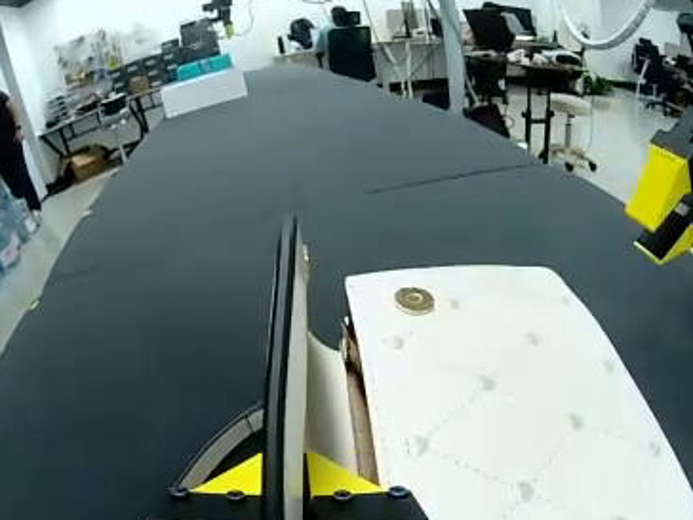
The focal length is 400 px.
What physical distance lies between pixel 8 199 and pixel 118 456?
12.631 feet

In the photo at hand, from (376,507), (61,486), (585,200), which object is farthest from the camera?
(585,200)

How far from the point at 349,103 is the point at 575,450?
3.022 feet

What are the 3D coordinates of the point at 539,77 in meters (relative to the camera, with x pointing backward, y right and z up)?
(-1.891, 1.092, 1.029)

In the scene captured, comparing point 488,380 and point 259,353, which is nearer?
point 488,380

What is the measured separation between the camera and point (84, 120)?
4.24 m

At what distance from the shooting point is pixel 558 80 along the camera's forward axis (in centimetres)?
193.8

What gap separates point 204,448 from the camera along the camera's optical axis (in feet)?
0.61

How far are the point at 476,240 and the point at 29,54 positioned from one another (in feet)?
19.94

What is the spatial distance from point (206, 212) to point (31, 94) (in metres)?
5.42

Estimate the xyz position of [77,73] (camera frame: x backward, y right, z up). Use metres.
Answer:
(-4.084, -3.418, 2.660)

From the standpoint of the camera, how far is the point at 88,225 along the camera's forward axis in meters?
0.53

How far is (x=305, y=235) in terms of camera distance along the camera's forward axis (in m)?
0.40

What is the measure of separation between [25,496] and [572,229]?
0.51 meters

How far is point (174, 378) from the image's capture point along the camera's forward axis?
250mm

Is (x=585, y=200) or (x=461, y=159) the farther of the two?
(x=461, y=159)

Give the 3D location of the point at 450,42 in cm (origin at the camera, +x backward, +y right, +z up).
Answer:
(-195.4, 60.5, 120.5)

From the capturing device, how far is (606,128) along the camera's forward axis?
344.9 centimetres

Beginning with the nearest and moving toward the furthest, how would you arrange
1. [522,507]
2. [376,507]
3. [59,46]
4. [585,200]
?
[376,507] → [522,507] → [585,200] → [59,46]

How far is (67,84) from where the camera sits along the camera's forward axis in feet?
13.47

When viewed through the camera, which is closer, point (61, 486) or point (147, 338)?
point (61, 486)

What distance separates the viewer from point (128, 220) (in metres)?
0.51

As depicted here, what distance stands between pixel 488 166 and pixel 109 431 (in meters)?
0.51
